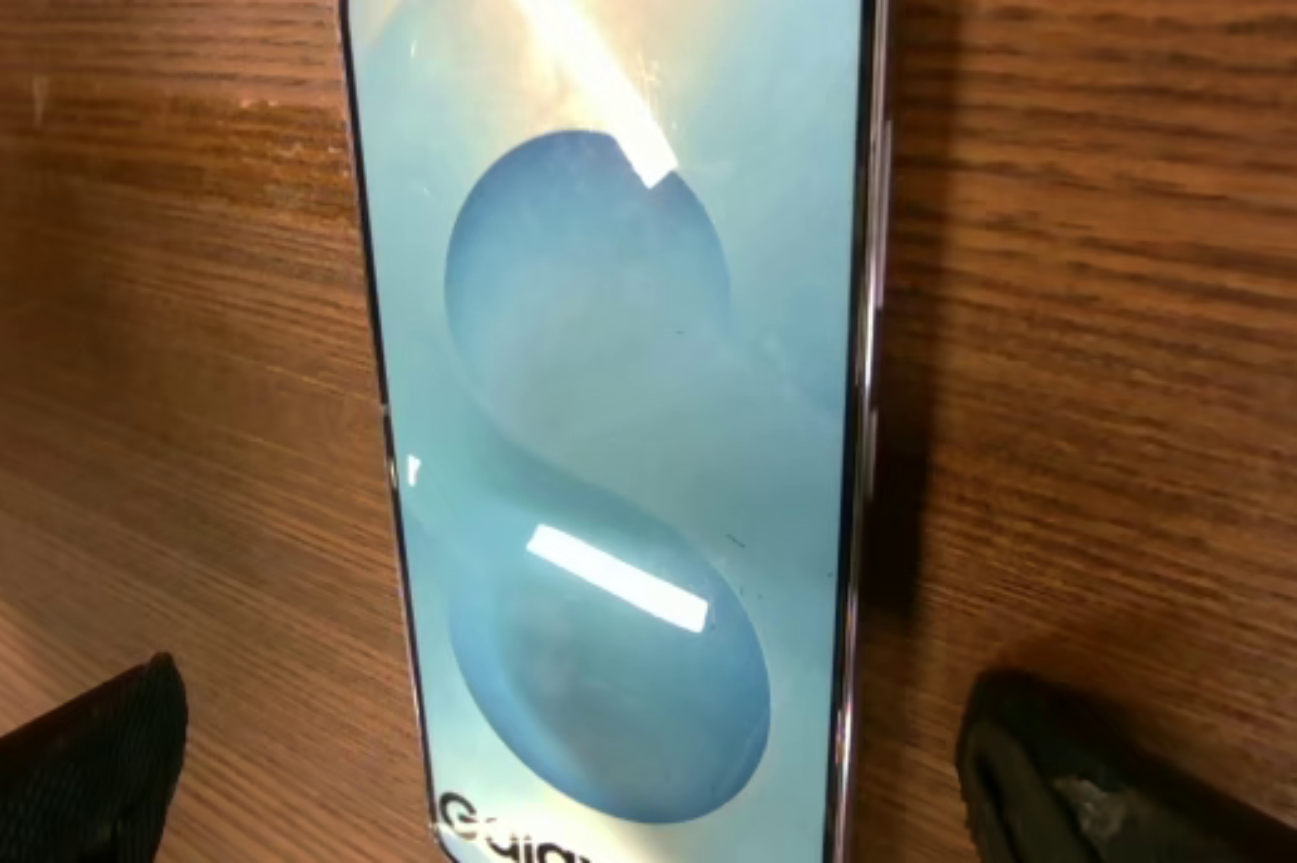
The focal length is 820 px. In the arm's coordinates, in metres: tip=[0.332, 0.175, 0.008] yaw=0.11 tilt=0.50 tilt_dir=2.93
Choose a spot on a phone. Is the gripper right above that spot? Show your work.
Phone: pixel (620, 131)
Going straight down, the gripper lands at: (630, 643)
Error right in the image ≈ -0.002 m
Error up in the image ≈ 0.064 m
Image right, in the arm's axes = (cos(yaw), sin(yaw)) = (cos(0.11), sin(0.11)) = (0.994, 0.110)
Image up, in the arm's axes = (-sin(yaw), cos(yaw)) = (-0.110, 0.994)
Move = error right × image right + error up × image up = -0.002 × (0.994, 0.110) + 0.064 × (-0.110, 0.994) = (-0.009, 0.063) m
Target = tip + move = (0.332, 0.175) + (-0.009, 0.063) = (0.323, 0.238) m
Length of the move = √((-0.009)² + 0.063²) = 0.064 m
Lined up (within 0.02 m)? 0.064 ≥ 0.02, so no
